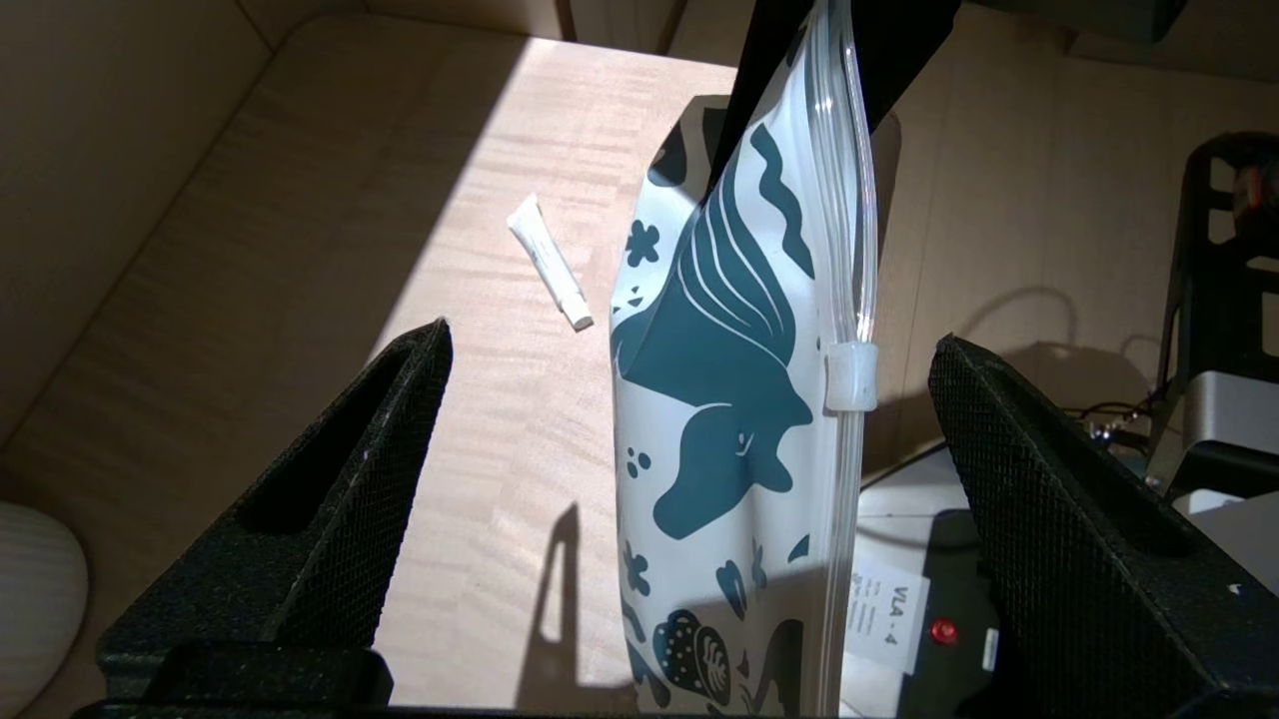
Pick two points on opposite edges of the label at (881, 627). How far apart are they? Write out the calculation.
Real span ≈ 10.2 cm
Edges: (875, 662), (894, 568)
Apparent span = √((894 - 875)² + (662 - 568)²) = 96 px
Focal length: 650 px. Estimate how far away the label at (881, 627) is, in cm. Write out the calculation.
Depth = focal length × real span / apparent span = 650 × 10.2 / 96 = 69.1 cm
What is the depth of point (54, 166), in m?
0.291
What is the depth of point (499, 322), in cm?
30.2
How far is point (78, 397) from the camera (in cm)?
30.7
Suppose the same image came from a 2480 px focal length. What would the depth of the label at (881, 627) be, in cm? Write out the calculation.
Depth = focal length × real span / apparent span = 2480 × 10.2 / 96 = 263.5 cm
